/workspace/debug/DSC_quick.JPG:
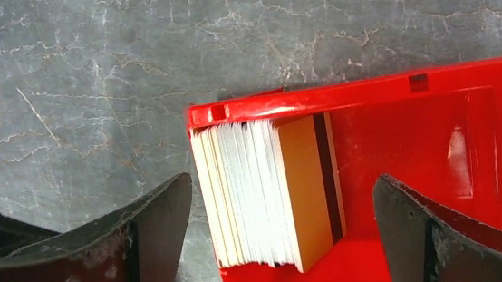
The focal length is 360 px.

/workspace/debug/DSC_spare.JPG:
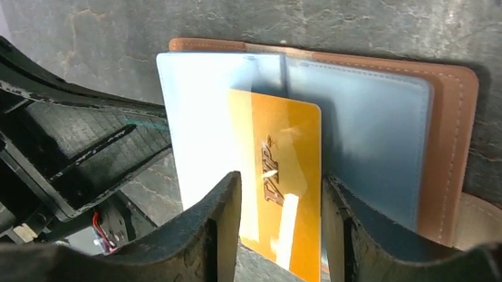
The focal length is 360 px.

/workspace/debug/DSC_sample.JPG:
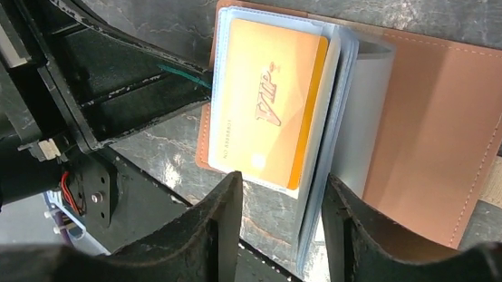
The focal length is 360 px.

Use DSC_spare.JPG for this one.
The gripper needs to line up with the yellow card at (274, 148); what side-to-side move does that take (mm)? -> 3 millimeters to the left
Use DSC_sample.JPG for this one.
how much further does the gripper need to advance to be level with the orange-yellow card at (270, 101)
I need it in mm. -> 55 millimeters
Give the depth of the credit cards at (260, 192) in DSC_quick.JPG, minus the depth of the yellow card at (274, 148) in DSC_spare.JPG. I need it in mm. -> 43 millimeters
